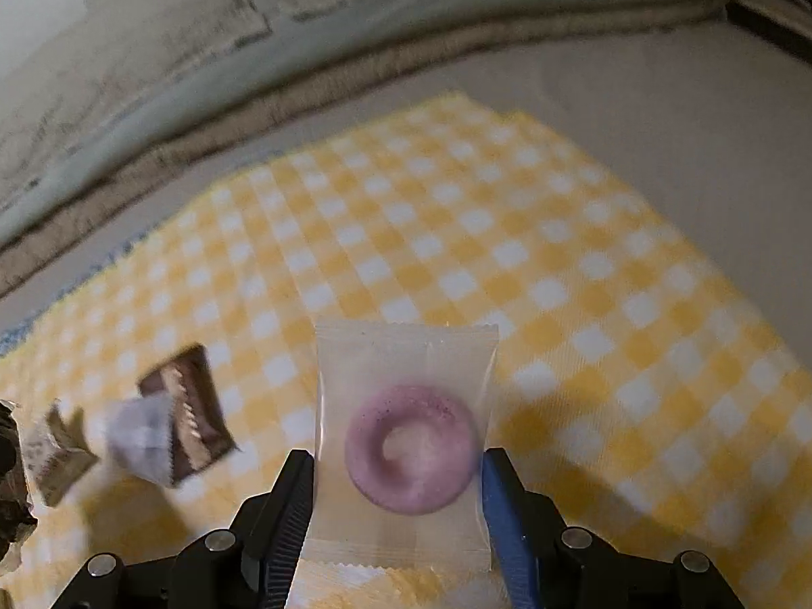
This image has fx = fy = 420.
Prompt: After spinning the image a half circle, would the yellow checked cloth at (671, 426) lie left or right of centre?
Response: left

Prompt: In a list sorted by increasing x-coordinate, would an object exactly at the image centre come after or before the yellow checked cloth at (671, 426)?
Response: before

